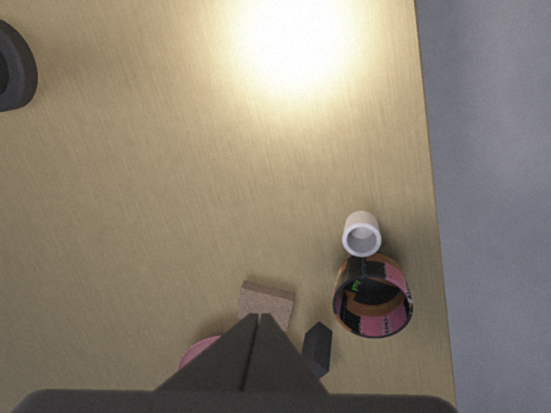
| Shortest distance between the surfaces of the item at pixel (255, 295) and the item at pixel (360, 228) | 9.3cm |
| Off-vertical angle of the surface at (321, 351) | 0 deg |
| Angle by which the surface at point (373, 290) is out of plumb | 90 deg |
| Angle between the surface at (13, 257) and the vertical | 90 deg |
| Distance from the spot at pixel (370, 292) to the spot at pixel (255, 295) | 12.3cm |
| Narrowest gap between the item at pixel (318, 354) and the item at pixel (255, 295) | 2.2cm |
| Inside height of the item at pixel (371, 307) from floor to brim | 4.4cm |
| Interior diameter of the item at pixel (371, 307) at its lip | 6.7cm |
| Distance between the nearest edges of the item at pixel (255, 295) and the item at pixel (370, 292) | 4.8cm |
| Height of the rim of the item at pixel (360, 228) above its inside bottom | 2.6cm |
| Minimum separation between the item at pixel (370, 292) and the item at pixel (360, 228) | 1.0cm |
